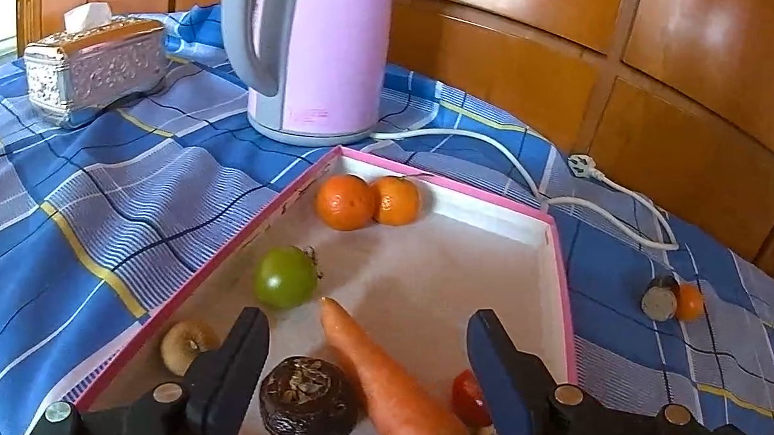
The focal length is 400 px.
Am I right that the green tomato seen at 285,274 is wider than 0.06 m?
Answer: Nope
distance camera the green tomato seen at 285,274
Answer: 199 mm
